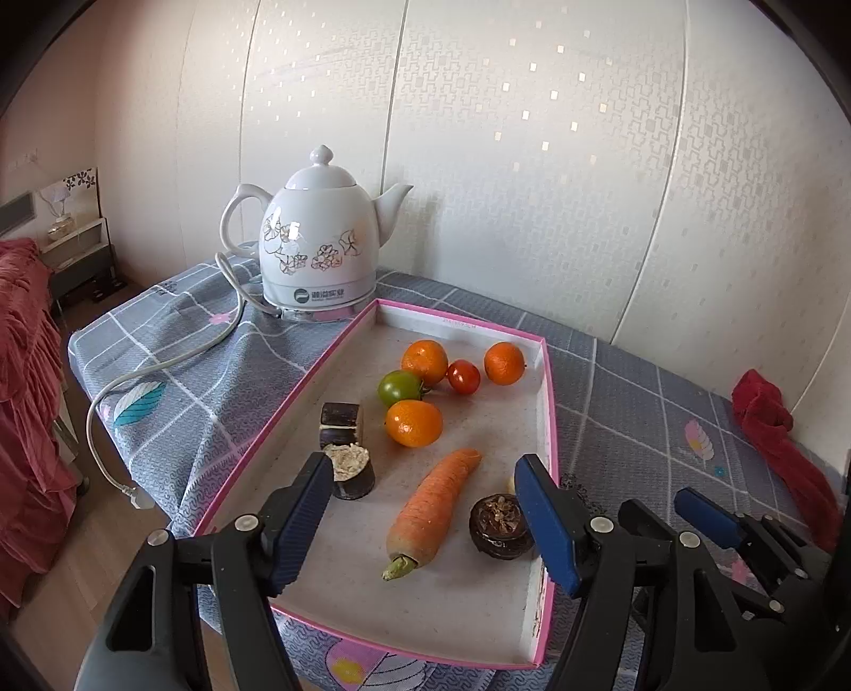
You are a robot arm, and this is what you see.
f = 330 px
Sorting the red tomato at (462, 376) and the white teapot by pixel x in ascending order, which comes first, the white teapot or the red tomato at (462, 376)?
the white teapot
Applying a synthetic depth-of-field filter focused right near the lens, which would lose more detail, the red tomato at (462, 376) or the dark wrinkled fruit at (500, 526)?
the red tomato
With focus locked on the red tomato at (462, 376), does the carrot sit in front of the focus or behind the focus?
in front of the focus
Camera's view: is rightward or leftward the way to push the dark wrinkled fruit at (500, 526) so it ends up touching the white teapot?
leftward
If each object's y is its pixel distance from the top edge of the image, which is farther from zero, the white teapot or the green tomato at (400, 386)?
the green tomato
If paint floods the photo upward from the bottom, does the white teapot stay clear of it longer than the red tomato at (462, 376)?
yes
